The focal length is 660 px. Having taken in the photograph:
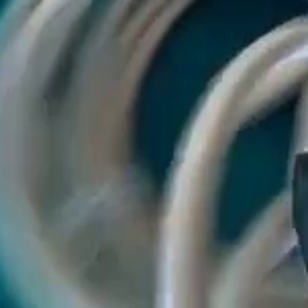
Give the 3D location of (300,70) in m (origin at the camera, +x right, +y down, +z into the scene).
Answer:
(0.037, -0.022, 0.175)

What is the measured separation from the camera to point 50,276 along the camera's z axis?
6.86 inches

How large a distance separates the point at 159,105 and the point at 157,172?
0.069 feet

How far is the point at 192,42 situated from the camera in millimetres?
209

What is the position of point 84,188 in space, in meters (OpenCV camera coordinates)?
(-0.021, 0.010, 0.194)

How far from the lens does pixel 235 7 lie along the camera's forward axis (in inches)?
8.21

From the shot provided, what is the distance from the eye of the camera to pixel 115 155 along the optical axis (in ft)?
0.652

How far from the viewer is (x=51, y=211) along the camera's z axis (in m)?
0.188

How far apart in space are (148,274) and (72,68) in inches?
2.48

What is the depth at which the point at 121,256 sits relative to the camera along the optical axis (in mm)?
191

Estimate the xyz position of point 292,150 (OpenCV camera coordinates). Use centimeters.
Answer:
(3.9, -0.2, 19.3)

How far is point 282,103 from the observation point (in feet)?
0.619

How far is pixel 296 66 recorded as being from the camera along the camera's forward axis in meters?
0.172

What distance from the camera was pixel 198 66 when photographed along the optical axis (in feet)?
0.685
